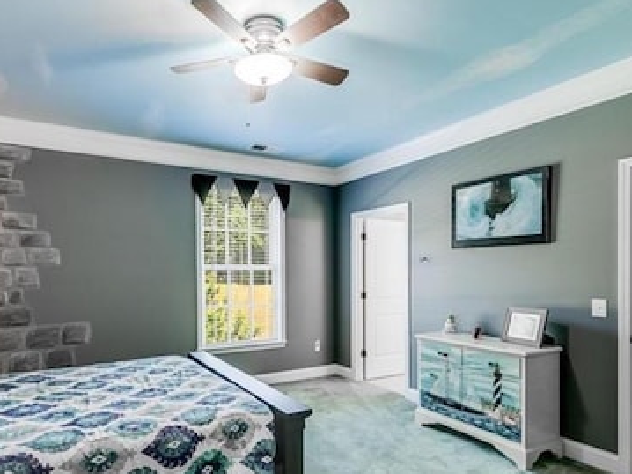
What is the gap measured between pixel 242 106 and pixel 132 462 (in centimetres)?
264

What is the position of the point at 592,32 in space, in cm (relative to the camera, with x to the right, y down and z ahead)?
(147, -110, 272)

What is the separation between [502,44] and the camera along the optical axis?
275 cm

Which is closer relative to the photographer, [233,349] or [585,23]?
[585,23]

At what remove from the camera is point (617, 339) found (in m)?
3.08

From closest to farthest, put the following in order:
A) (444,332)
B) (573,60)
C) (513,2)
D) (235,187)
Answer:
(513,2) < (573,60) < (444,332) < (235,187)

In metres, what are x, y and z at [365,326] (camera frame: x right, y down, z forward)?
(0.54, 1.12, 5.20)

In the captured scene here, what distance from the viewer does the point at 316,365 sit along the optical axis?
5.21 metres

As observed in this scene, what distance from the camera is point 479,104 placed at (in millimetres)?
3696

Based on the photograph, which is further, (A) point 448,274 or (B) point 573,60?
(A) point 448,274

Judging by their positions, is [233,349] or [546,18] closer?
[546,18]

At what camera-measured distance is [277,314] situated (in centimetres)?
497

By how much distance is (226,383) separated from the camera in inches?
98.7

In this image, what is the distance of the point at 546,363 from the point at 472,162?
5.79ft

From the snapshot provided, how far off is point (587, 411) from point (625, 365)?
422mm

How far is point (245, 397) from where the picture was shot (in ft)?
7.28

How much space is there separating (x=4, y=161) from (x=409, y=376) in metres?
4.35

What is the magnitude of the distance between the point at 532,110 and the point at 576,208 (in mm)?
821

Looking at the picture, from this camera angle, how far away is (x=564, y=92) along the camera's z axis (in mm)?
3408

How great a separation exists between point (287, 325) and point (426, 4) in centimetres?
360

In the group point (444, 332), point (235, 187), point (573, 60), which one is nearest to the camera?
point (573, 60)

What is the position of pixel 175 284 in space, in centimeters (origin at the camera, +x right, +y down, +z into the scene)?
(-149, 51, 416)

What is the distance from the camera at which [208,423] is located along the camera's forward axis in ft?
6.12
